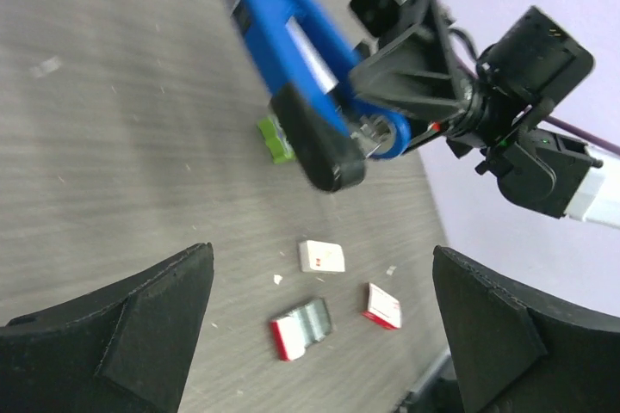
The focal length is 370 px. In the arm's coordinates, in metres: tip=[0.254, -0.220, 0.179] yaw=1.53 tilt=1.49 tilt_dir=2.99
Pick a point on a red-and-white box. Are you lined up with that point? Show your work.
Red-and-white box: pixel (382, 311)
Spot straight below the gripper: (118, 322)
Error right in the image ≈ 0.294 m
Error up in the image ≈ 0.072 m
Image right, in the arm's axes = (cos(yaw), sin(yaw)) = (cos(1.53), sin(1.53)) = (0.041, 0.999)
Image up, in the arm's axes = (-sin(yaw), cos(yaw)) = (-0.999, 0.041)
Move = error right × image right + error up × image up = 0.294 × (0.041, 0.999) + 0.072 × (-0.999, 0.041) = (-0.060, 0.297) m
Target = tip + move = (0.254, -0.220) + (-0.060, 0.297) = (0.194, 0.077) m
Distance to move = √((-0.060)² + 0.297²) = 0.303 m
Lined up (within 0.02 m)? 0.303 ≥ 0.02, so no
